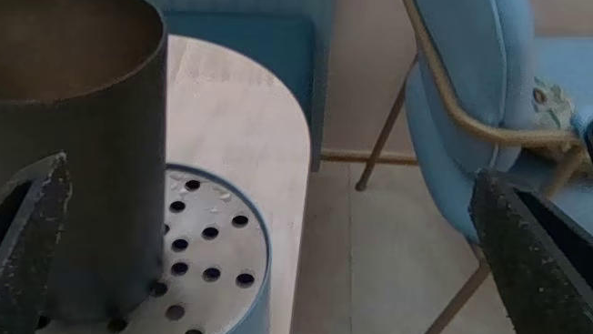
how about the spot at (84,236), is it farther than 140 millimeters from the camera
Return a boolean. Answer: true
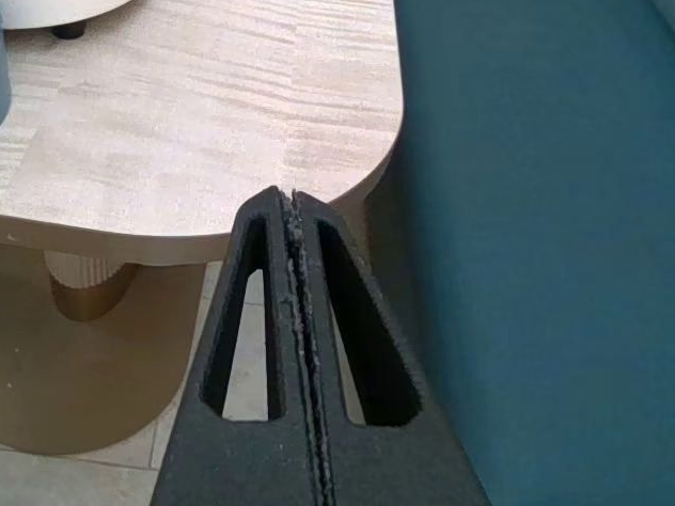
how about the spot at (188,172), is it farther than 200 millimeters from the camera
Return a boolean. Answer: true
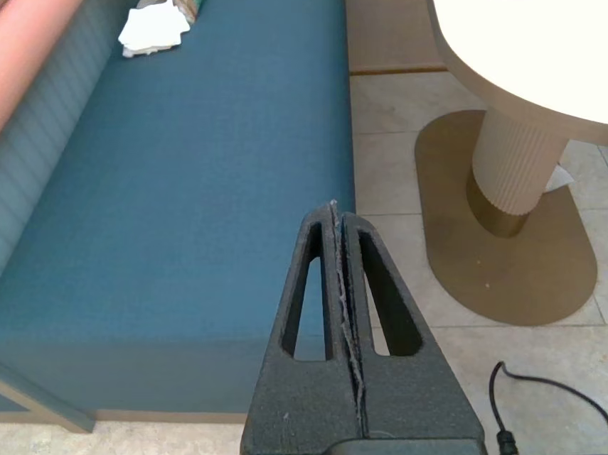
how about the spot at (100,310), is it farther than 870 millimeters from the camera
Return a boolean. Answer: false
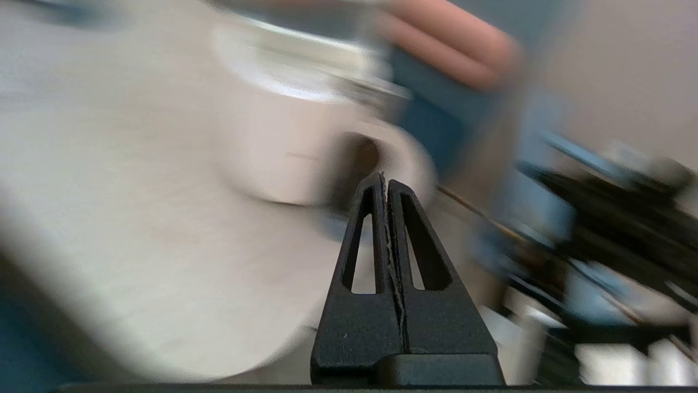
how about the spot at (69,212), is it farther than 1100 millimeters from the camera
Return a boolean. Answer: false
